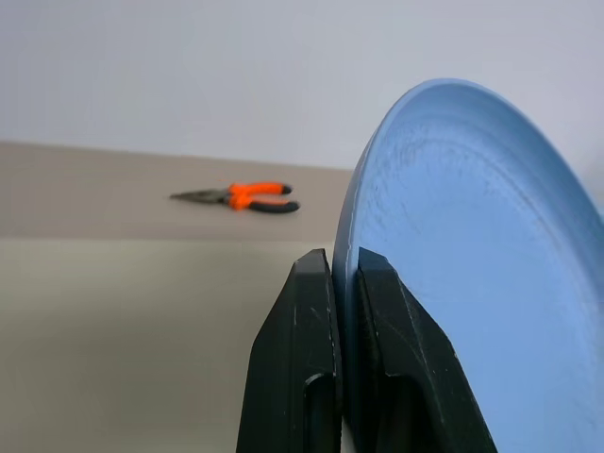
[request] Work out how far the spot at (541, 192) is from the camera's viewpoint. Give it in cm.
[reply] 19.8 cm.
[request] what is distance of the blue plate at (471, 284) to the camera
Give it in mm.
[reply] 147 mm.
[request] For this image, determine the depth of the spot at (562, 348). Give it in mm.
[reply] 172 mm.
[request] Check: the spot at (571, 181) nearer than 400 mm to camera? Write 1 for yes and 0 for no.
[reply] 1
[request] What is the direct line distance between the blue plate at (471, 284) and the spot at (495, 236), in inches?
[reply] 1.5 in.
